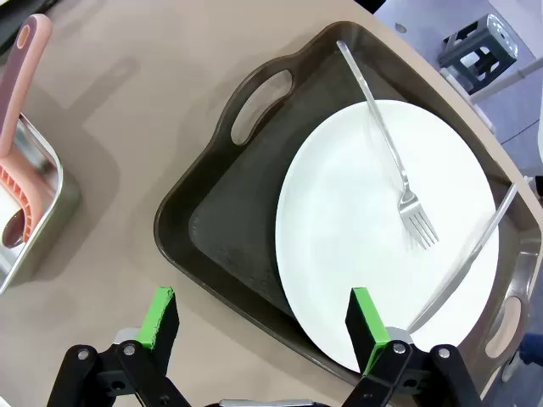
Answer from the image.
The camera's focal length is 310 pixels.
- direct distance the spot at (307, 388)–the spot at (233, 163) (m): 0.207
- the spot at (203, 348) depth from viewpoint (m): 0.225
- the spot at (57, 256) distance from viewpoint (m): 0.209
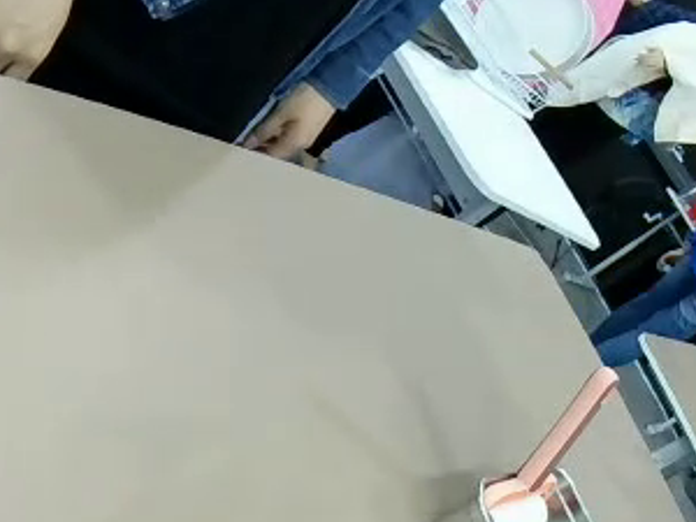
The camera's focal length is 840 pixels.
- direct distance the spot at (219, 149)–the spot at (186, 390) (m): 0.269
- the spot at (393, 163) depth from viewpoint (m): 3.512
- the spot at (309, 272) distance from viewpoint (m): 0.689
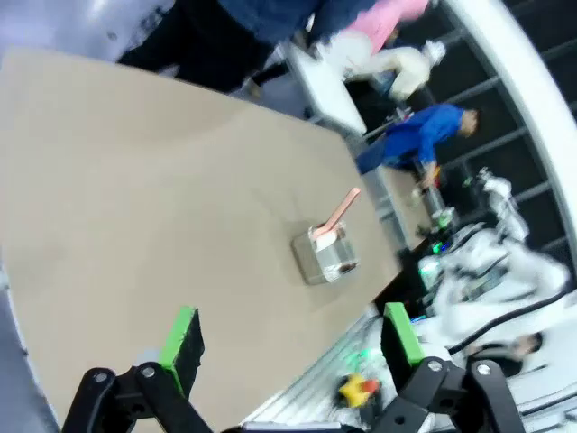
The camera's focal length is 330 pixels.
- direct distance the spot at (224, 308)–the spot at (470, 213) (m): 4.846
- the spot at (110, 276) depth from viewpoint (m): 0.353
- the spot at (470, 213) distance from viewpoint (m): 4.403
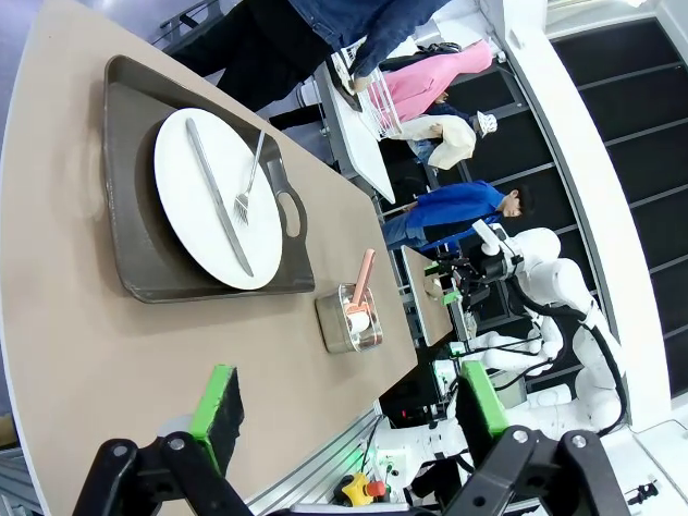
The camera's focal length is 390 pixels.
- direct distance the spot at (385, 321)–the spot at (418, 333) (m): 1.151
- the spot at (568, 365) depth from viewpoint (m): 4.131
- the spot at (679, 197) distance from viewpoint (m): 3.553
